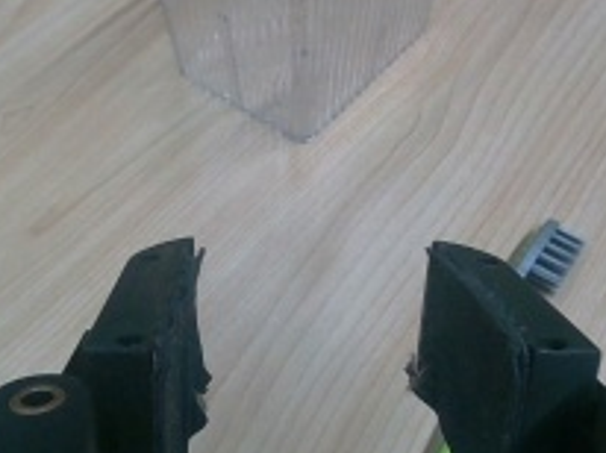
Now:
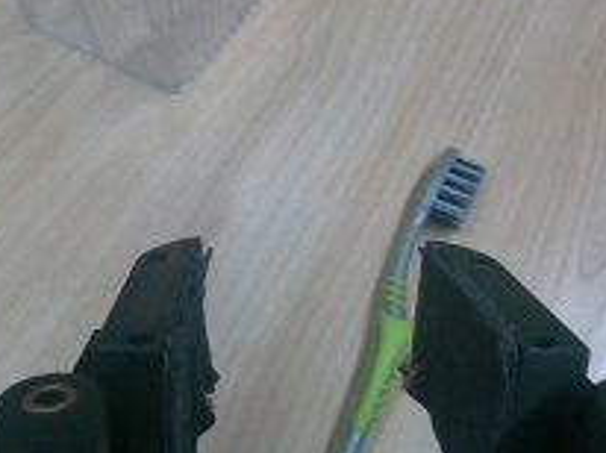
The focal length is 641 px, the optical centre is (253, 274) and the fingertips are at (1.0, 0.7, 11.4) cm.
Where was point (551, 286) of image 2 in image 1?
out of view
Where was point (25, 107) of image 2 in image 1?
[168, 141]
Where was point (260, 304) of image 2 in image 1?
[361, 339]
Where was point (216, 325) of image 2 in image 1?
[318, 354]
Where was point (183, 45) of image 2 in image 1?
[313, 102]
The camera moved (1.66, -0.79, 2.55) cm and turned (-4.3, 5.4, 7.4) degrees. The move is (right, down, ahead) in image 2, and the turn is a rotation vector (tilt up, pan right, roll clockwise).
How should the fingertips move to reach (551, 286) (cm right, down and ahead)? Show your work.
Same point in image 1: out of view, so can't triangulate
Estimated depth ≈ 20.9 cm
Right of the camera = (x − centre x) × depth / focal length = (551 − 253) × 20.9 / 641 = 9.7 cm
Down from the camera = (y − centre y) × depth / focal length = (286 − 274) × 20.9 / 641 = 0.4 cm
Offset = (right, down, depth) − fingertips = (9.7, 0.4, 20.9) − (1.0, 0.7, 11.4) = (8.7, -0.3, 9.5) cm
Between the fingers? no
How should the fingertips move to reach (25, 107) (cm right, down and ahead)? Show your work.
Same point in image 1: (168, 141)
Lens distortion: small
With the camera's turn undone = (168, 141) rotated by (4.3, -5.4, -7.4) degrees = (83, 104)
Shift in x = 83 − 25 = 58 px
Pixels from centre = 83 − 253 = -170 px
Depth = (focal length × move right − pixels from centre × move ahead) / shift = (641 × 1.66 − (-170) × 2.55) / 58 = (1064.06 − (-433.5)) / 58 = 1497.56 / 58 = 25.8 cm
Right of the camera = (x − centre x) × depth / focal length = (25 − 253) × 25.8 / 641 = -9.2 cm
Down from the camera = (y − centre y) × depth / focal length = (107 − 274) × 25.8 / 641 = -6.7 cm
Offset = (right, down, depth) − fingertips = (-9.2, -6.7, 25.8) − (1.0, 0.7, 11.4) = (-10.2, -7.4, 14.4) cm
Between the fingers? no
